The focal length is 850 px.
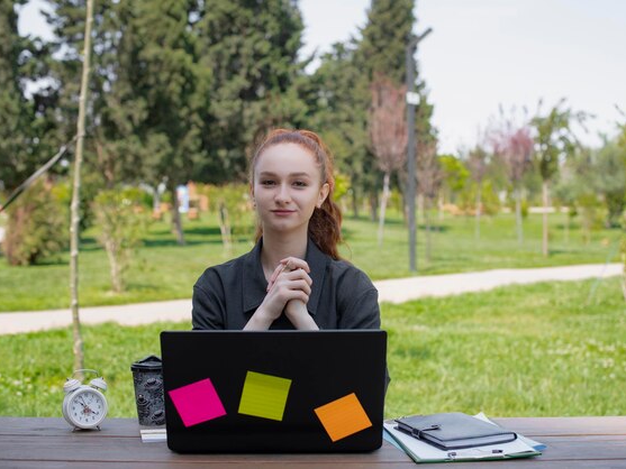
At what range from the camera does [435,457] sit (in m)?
1.89

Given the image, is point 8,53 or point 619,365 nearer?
point 619,365

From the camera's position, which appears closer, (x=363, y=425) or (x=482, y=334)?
(x=363, y=425)

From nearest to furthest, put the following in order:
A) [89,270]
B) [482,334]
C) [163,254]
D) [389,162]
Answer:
[482,334] < [89,270] < [163,254] < [389,162]

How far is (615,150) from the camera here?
3522cm

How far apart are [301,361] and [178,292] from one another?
37.1 feet

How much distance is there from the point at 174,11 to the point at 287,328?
2467 centimetres

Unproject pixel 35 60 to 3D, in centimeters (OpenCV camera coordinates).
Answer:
(-808, -509, 2487)

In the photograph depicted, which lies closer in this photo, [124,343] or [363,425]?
[363,425]

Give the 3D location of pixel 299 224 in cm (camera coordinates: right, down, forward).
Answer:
(-4, -3, 232)

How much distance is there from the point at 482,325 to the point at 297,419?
313 inches

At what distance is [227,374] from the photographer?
5.87 feet

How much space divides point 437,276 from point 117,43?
1353cm

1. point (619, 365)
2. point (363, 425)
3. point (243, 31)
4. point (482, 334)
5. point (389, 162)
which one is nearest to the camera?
point (363, 425)

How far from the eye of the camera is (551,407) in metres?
5.59

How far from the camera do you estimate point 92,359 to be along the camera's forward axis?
7.15 meters

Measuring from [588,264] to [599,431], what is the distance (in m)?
16.9

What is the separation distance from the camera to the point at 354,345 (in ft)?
5.81

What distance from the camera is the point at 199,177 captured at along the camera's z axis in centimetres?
3003

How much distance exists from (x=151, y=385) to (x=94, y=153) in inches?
935

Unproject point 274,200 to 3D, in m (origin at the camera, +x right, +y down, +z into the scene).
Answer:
(-0.10, -0.09, 2.25)

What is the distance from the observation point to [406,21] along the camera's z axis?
120ft

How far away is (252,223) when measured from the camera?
19.4m
